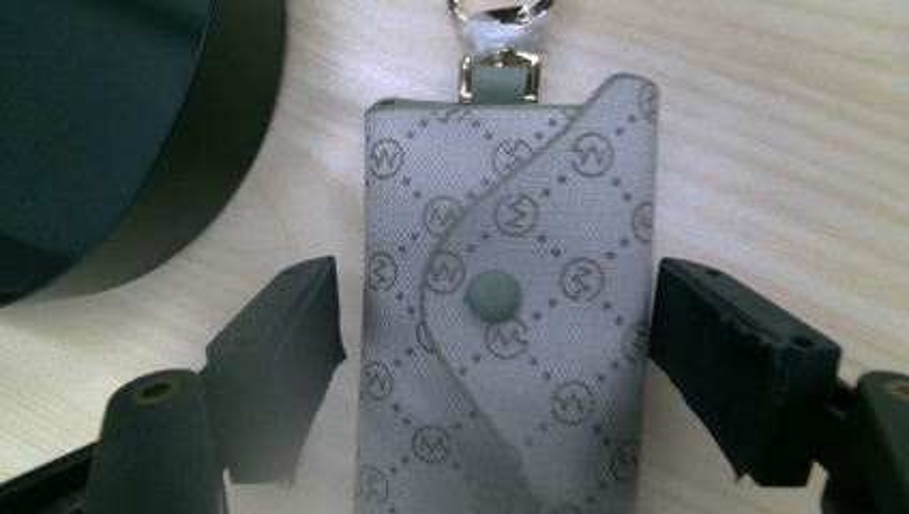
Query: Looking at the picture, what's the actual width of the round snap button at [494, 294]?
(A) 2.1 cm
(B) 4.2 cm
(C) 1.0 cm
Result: (C)
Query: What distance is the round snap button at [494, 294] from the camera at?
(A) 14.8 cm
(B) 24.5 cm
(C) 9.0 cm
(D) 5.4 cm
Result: (C)
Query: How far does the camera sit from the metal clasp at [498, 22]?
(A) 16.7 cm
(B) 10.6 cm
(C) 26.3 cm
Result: (B)
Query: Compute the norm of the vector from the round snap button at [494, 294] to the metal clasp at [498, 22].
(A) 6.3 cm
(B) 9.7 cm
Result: (A)
